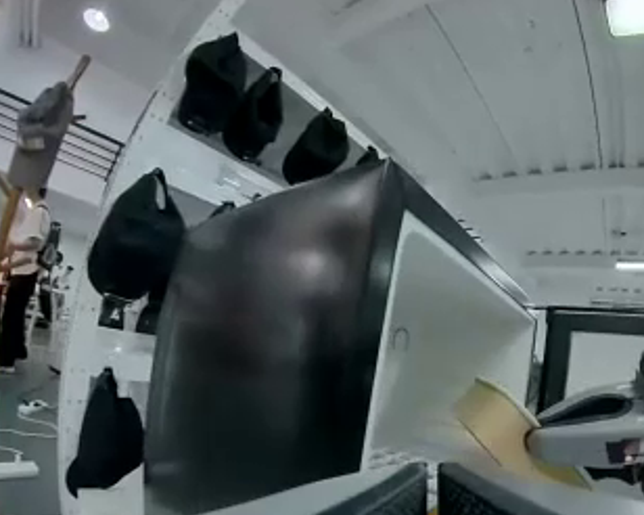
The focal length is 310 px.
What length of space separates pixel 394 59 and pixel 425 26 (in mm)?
340

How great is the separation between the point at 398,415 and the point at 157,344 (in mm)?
385

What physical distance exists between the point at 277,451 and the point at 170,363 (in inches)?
8.46

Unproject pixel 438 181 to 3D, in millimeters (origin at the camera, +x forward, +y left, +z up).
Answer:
(2701, -1000, 715)

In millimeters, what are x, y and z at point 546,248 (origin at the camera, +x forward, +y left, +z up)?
(3685, -3094, 234)

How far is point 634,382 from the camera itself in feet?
0.54

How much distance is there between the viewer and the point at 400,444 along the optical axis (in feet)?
1.56

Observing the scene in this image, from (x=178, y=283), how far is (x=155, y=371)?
0.360 ft

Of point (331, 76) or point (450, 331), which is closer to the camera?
point (450, 331)

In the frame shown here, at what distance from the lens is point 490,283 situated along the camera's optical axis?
0.908 feet

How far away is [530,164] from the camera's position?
2.38m

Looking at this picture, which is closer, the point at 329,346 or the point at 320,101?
the point at 329,346

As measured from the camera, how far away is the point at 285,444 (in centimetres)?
16.4

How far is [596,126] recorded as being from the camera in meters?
1.65

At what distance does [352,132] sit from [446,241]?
1.01m

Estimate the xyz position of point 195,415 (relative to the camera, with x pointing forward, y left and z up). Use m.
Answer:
(0.261, 0.116, -0.130)

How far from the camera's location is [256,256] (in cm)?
24.4

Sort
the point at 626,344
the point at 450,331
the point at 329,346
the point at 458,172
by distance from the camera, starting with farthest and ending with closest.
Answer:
the point at 458,172, the point at 450,331, the point at 626,344, the point at 329,346

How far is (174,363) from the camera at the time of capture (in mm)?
325

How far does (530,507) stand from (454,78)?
94.50 inches

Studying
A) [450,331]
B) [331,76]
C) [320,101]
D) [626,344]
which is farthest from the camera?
[331,76]

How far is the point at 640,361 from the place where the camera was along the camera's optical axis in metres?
0.16

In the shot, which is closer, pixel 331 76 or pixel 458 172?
pixel 331 76
